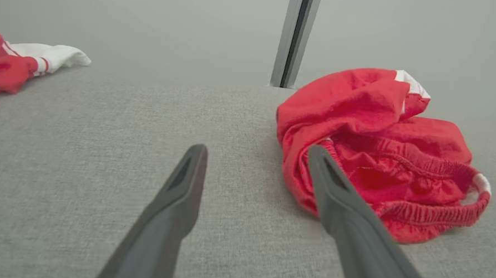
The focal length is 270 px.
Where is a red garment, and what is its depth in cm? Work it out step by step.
Location: (399, 152)
Edge pixels: (327, 75), (419, 241)
Size in the image = √((419 − 327)² + (241 − 75)²) = 190 px
Actual size ≈ 15.2 cm
Distance from the camera = focal length × actual size ÷ size in the image = 270 × 15.2 ÷ 190 = 21.6 cm
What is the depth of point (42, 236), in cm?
15.8
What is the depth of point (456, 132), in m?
0.266
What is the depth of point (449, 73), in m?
0.779
